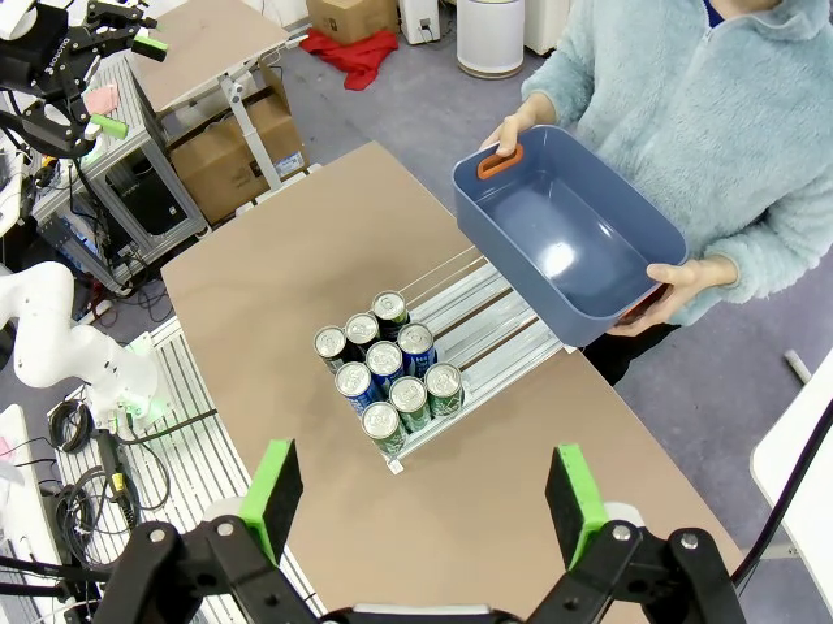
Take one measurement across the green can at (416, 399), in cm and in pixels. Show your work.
Physical size ≈ 4.6 cm
Edges: (399, 410), (428, 393)
Size in pixels = √((428 - 399)² + (410 - 393)²) = 34 px
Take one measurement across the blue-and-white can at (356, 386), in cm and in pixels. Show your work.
Physical size ≈ 4.8 cm
Edges: (344, 396), (371, 376)
Size in pixels = √((371 - 344)² + (396 - 376)²) = 34 px
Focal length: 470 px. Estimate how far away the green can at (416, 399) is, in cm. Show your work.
Distance = focal length × physical size / size in pixels = 470 × 4.6 / 34 = 63.6 cm
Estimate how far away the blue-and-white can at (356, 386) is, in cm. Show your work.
Distance = focal length × physical size / size in pixels = 470 × 4.8 / 34 = 66.4 cm
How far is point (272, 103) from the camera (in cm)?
199.3
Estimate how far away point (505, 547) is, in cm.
65.9
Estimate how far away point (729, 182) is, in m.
0.476
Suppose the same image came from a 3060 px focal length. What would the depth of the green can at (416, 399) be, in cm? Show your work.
Distance = focal length × physical size / size in pixels = 3060 × 4.6 / 34 = 414.0 cm
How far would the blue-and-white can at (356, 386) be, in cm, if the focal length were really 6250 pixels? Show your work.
Distance = focal length × physical size / size in pixels = 6250 × 4.8 / 34 = 882.4 cm
